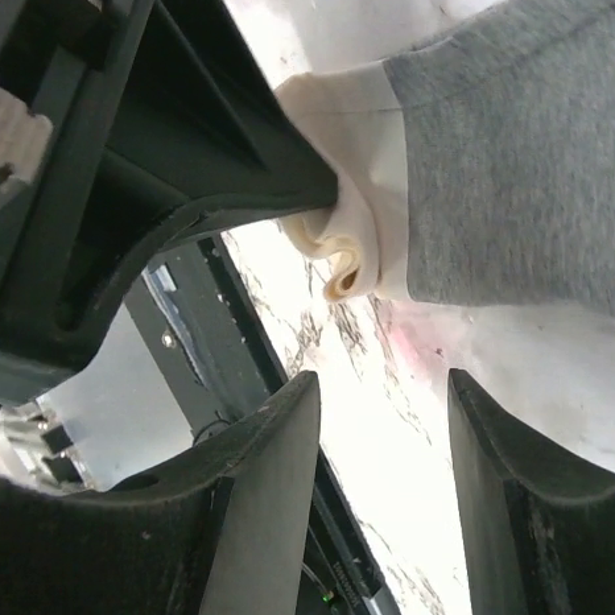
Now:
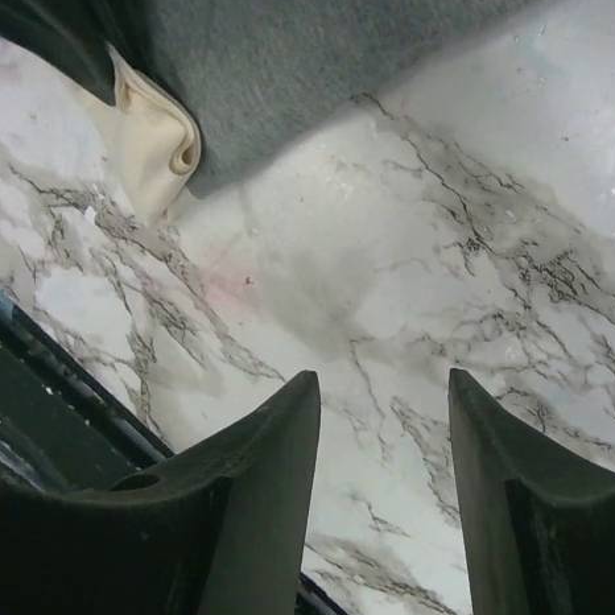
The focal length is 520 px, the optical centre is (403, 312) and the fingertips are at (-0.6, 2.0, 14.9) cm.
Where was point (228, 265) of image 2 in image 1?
[426, 326]
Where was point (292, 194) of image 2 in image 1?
[532, 318]
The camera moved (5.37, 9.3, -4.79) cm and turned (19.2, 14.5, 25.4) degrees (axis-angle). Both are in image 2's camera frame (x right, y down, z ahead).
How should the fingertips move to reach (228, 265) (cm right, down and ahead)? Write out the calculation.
Match in image 1: (426, 326)
Lens distortion: small
Corrected for the turn = (426, 326) rotated by (-19.2, -14.5, -25.4) degrees = (338, 524)
Parallax in y = 524 - 265 = 259 px
Pixels from centre = 524 - 312 = 212 px
Depth = (focal length * move down - pixels from centre * move ahead) / parallax = (520 * 9.3 - 212 * (-4.79)) / 259 = (4836 - (-1015.48)) / 259 = 5851.48 / 259 = 22.6 cm
Right of the camera = (x - centre x) * depth / focal length = (228 - 403) * 22.6 / 520 = -7.6 cm
Down from the camera = (y - centre y) * depth / focal length = (265 - 312) * 22.6 / 520 = -2.0 cm
Offset = (right, down, depth) - fingertips = (-7.6, -2.0, 22.6) - (-0.6, 2.0, 14.9) = (-7.0, -4.0, 7.7) cm
Between the fingers? no
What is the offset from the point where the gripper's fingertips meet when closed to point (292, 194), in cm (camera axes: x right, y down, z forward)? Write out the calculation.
Match in image 1: (532, 318)
Lens distortion: small
Corrected for the turn = (532, 318) rotated by (-19.2, -14.5, -25.4) degrees = (433, 462)
Parallax in y = 462 - 194 = 268 px
Pixels from centre = 462 - 312 = 150 px
Depth = (focal length * move down - pixels from centre * move ahead) / parallax = (520 * 9.3 - 150 * (-4.79)) / 268 = (4836 - (-718.5)) / 268 = 5554.5 / 268 = 20.7 cm
Right of the camera = (x - centre x) * depth / focal length = (292 - 403) * 20.7 / 520 = -4.4 cm
Down from the camera = (y - centre y) * depth / focal length = (194 - 312) * 20.7 / 520 = -4.7 cm
Offset = (right, down, depth) - fingertips = (-4.4, -4.7, 20.7) - (-0.6, 2.0, 14.9) = (-3.8, -6.7, 5.8) cm
Between the fingers? no
